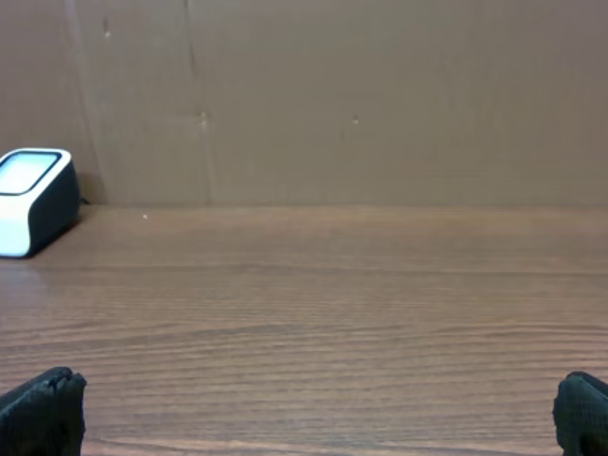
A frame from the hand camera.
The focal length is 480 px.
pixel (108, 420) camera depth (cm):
32.8
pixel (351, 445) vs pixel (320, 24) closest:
pixel (351, 445)
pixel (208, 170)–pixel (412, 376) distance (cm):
39.9
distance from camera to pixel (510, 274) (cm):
47.1
